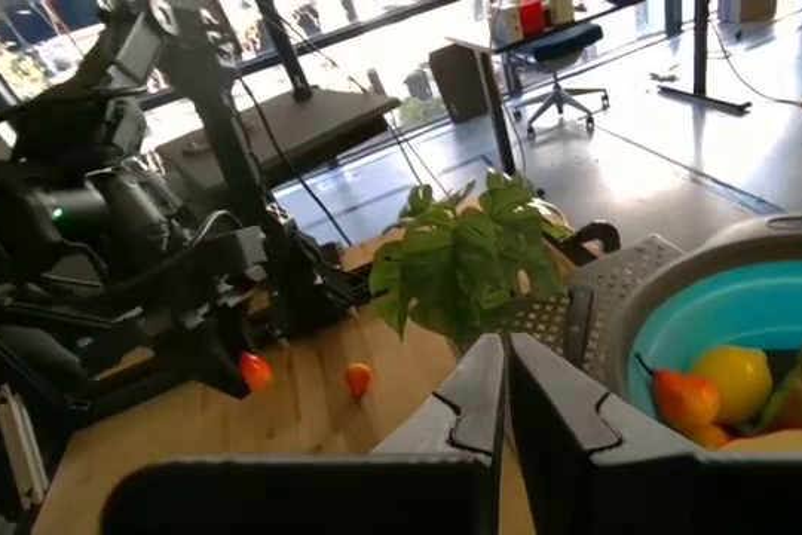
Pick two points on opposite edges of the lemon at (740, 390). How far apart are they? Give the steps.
Real size ≈ 4.1 cm
Opposite edges: (719, 347), (754, 416)
Size in the image = √((754 − 719)² + (416 − 347)²) = 77 px
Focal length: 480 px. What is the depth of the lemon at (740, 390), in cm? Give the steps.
Depth = focal length × real size ÷ size in the image = 480 × 4.1 ÷ 77 = 25.6 cm
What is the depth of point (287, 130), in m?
1.100
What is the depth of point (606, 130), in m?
3.004
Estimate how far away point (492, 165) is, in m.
2.966
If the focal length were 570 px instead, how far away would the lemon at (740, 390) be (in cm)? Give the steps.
Depth = focal length × real size ÷ size in the image = 570 × 4.1 ÷ 77 = 30.4 cm
